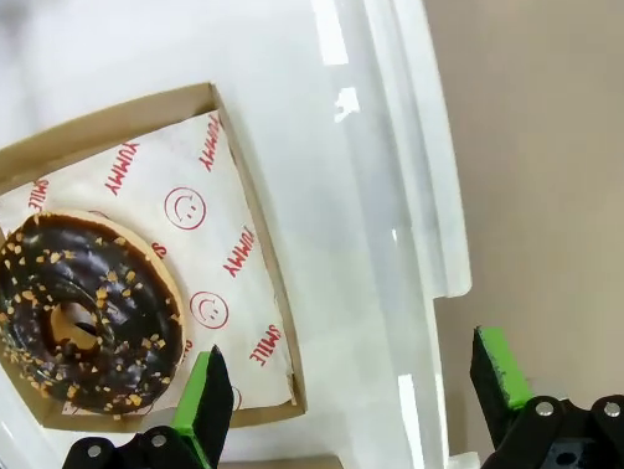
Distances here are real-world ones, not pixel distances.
Operator: What's the spatial distance between point (591, 371) and point (284, 335)?
Robot: 173 millimeters
Operator: What's the spatial distance between point (563, 310) and point (313, 143)?
Robot: 148 millimeters
Operator: What's the spatial distance between point (115, 292) and point (283, 267)?
Robot: 67 millimeters
Operator: Okay, point (591, 371) versus point (115, 292): which one's closer to the camera?
Robot: Point (115, 292)
